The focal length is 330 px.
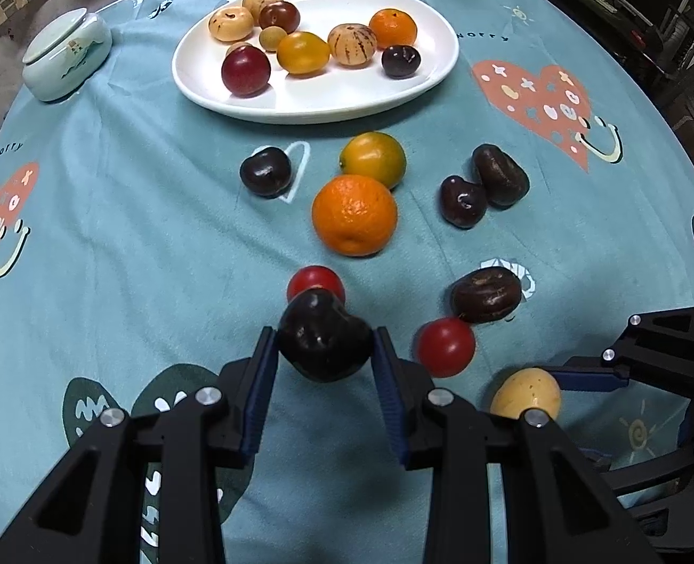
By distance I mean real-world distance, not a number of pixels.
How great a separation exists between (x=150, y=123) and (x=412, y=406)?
10.96 inches

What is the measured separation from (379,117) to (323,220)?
10.9 cm

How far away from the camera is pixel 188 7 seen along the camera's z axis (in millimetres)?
283

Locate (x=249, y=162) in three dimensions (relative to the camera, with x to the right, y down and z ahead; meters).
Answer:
(-0.060, -0.073, 0.186)

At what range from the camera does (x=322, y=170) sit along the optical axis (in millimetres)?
205

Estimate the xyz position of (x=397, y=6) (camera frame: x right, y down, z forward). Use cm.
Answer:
(6.1, -28.4, 25.0)

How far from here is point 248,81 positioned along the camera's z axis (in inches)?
7.98

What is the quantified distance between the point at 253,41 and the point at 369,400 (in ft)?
1.071

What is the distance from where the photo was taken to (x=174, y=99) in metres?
0.228

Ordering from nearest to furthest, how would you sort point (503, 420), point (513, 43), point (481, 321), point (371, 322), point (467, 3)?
point (503, 420)
point (481, 321)
point (371, 322)
point (513, 43)
point (467, 3)

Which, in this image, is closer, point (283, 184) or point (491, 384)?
point (491, 384)

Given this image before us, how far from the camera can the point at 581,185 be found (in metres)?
0.213

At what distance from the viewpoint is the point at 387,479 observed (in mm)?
153

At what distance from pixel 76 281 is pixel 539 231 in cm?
33.2

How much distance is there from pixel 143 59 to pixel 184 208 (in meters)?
0.237

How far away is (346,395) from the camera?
0.167 meters

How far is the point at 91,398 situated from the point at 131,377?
0.039m

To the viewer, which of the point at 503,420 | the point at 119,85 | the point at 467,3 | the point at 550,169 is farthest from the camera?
the point at 467,3

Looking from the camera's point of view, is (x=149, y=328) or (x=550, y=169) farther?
(x=550, y=169)

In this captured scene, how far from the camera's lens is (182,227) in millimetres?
192

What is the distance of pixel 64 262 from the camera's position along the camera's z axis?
7.05 inches

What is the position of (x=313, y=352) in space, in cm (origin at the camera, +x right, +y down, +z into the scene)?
(-1.1, 2.5, 11.2)
